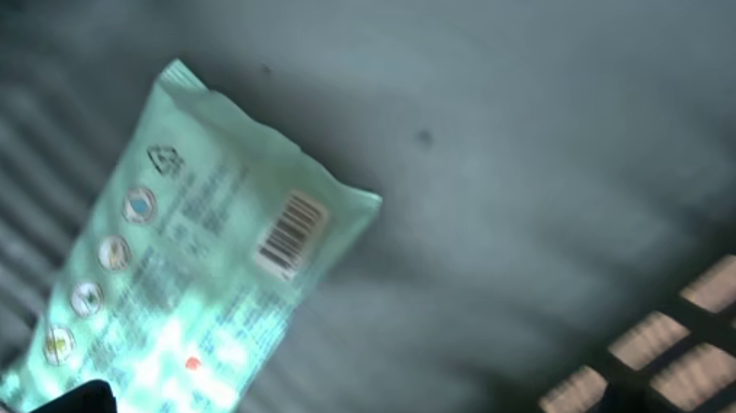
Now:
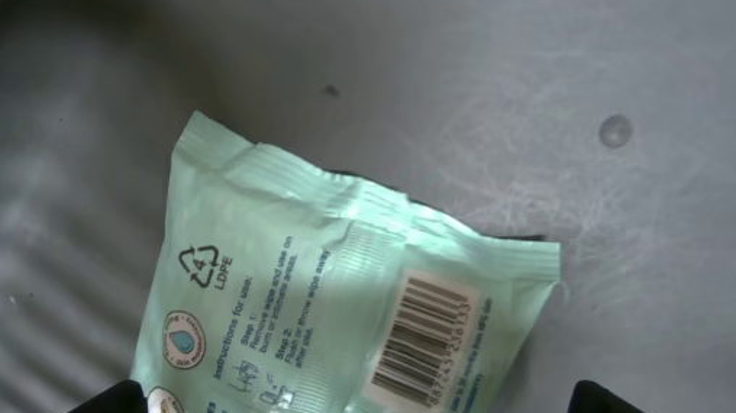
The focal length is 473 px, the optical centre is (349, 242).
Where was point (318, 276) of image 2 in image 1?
[239, 182]
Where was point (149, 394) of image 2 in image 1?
[104, 239]
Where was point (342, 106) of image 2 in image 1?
[271, 82]
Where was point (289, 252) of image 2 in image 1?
[223, 164]
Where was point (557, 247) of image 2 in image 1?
[378, 198]
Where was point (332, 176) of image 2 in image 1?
[257, 124]
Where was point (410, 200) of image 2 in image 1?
[302, 151]
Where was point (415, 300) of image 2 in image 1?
[293, 208]
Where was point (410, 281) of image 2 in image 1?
[293, 197]
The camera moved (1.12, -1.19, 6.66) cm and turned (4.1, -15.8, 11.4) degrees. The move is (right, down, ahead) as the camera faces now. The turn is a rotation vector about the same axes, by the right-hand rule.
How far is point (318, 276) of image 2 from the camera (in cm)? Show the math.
In image 1: (239, 182)
Lens distortion: small
With the camera's turn undone = (239, 182) rotated by (-4.1, 15.8, -11.4) degrees = (365, 227)
Disparity in y = 227 - 276 = -49 px
Pixels from centre = 227 - 242 = -15 px
Depth = (focal length · move down - pixels from centre · move ahead) / disparity = (473 · (-1.19) - (-15) · 6.66) / (-49) = (-562.87 - (-99.9)) / (-49) = -462.97 / (-49) = 9.4 cm
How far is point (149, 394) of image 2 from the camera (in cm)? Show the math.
In image 1: (104, 239)
Lens distortion: small
With the camera's turn undone = (104, 239) rotated by (-4.1, 15.8, -11.4) degrees = (257, 304)
Disparity in x = 257 - 149 = 108 px
Pixels from centre = 257 - 349 = -92 px
Depth = (focal length · move right - pixels from centre · move ahead) / disparity = (473 · 1.12 - (-92) · 6.66) / 108 = (529.76 - (-612.72)) / 108 = 1142.48 / 108 = 10.6 cm
